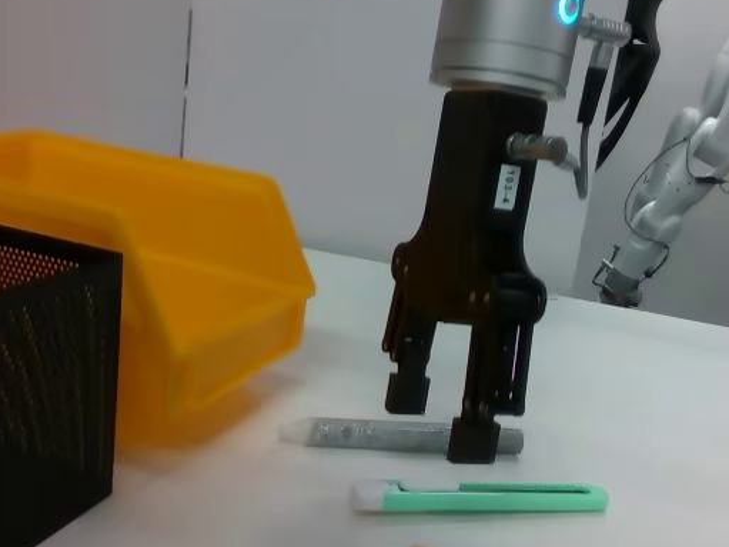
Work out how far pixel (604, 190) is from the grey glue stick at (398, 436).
That's roughly 214.6 centimeters.
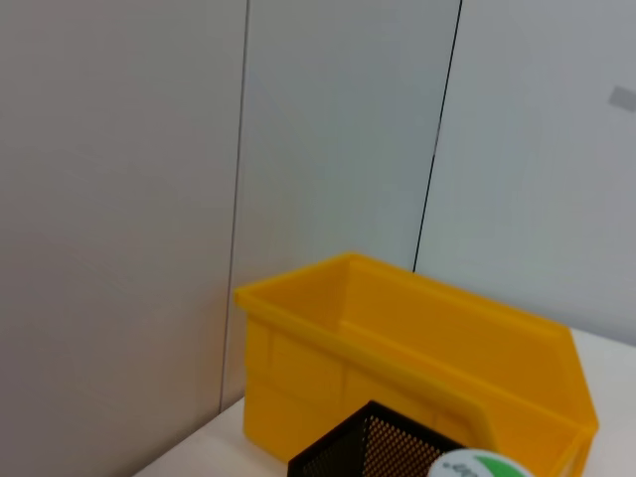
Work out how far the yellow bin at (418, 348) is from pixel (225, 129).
That's roughly 22.6 centimeters.
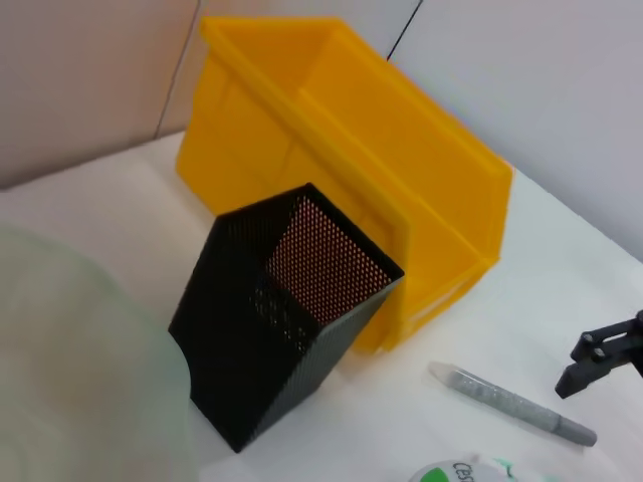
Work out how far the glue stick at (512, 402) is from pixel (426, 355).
That's roughly 6.5 centimeters.
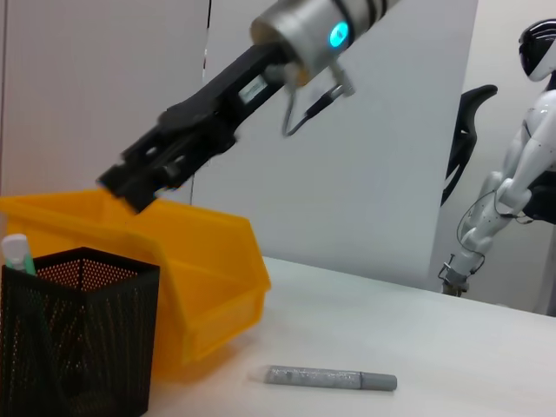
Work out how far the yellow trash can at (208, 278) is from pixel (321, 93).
That's roughly 40.6 centimeters.
